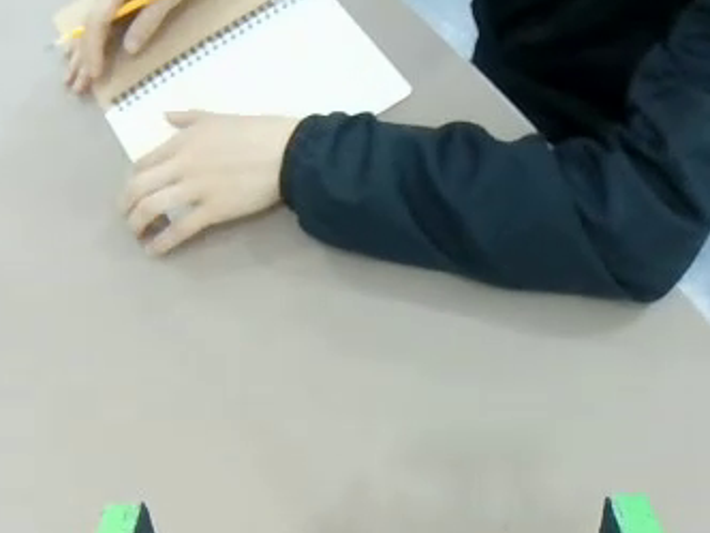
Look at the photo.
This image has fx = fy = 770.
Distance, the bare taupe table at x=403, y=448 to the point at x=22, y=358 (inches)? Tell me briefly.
Looks like 11.7 inches.

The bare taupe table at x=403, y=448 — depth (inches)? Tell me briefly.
About 19.8 inches.

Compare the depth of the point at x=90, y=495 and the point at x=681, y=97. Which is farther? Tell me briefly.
Farther: the point at x=90, y=495

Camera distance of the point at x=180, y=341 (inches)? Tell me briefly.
The point at x=180, y=341 sits about 21.5 inches away.

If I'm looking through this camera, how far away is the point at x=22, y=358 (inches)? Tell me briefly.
Close to 21.9 inches.

